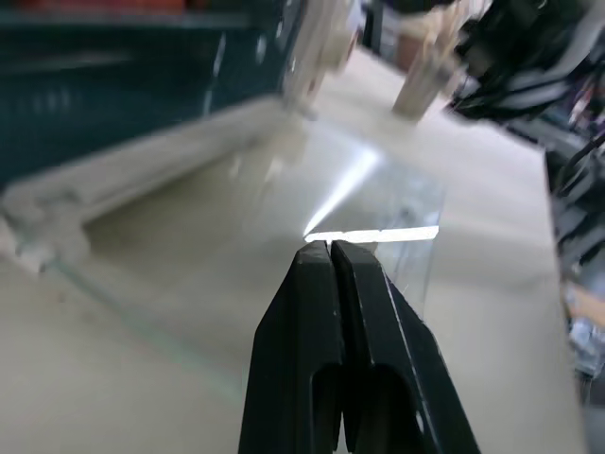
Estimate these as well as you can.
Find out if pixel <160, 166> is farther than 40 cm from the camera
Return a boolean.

false

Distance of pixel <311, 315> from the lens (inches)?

2.5

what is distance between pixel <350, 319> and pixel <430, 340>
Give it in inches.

0.6

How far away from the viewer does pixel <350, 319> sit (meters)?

0.065

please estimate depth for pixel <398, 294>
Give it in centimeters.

7.0

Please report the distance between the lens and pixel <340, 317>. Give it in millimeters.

65

